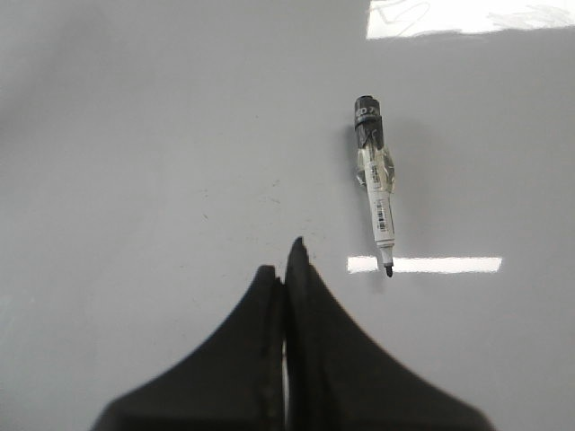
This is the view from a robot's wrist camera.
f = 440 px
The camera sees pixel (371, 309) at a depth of 33.1cm.
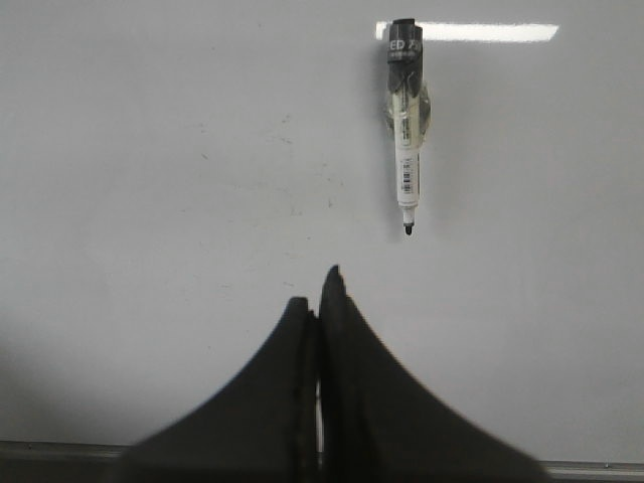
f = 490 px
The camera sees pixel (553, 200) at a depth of 34.1cm.
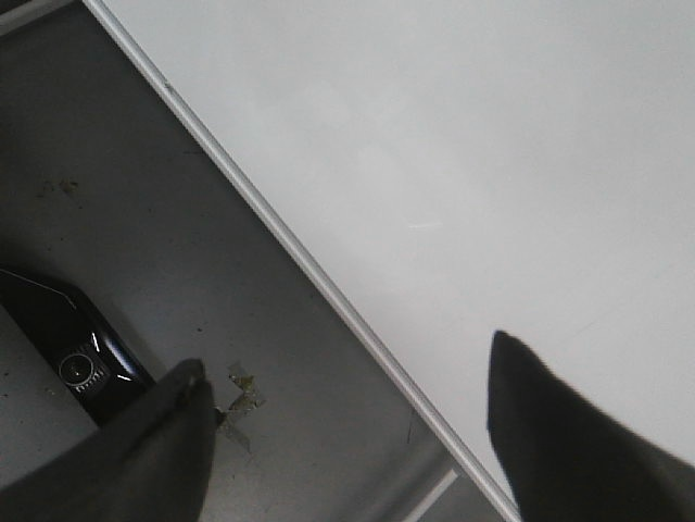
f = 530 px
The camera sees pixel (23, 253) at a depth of 103.5cm.
